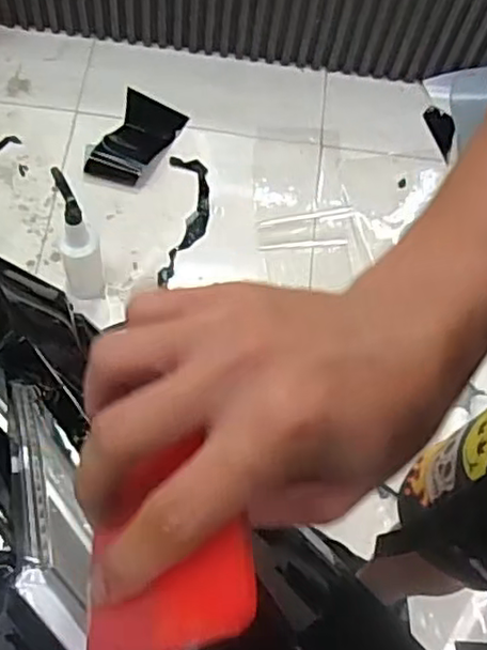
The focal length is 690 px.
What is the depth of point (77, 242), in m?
1.338
